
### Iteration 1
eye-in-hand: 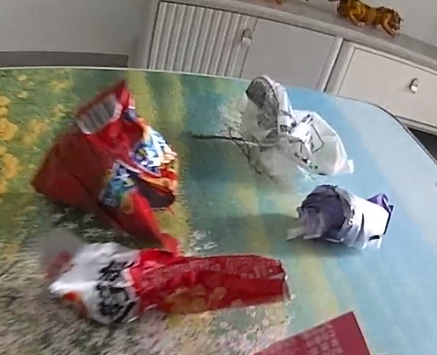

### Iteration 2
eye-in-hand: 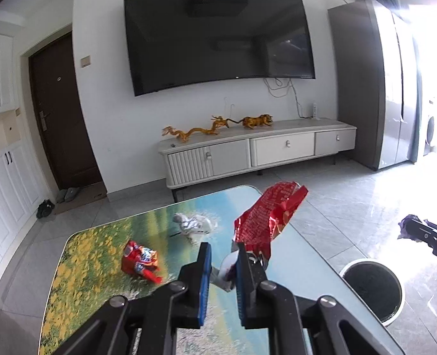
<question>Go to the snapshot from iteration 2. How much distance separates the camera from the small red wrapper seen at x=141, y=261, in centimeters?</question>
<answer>31.4 centimetres.</answer>
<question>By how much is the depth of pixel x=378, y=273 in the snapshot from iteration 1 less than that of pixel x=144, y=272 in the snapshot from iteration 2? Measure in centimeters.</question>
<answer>5.8 centimetres.</answer>
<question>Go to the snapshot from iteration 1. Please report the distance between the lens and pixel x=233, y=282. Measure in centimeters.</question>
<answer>18.2 centimetres.</answer>
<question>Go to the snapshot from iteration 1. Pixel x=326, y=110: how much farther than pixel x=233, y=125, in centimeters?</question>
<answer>7.4 centimetres.</answer>
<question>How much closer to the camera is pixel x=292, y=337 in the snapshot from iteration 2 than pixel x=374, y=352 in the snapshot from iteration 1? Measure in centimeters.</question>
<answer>15.1 centimetres.</answer>
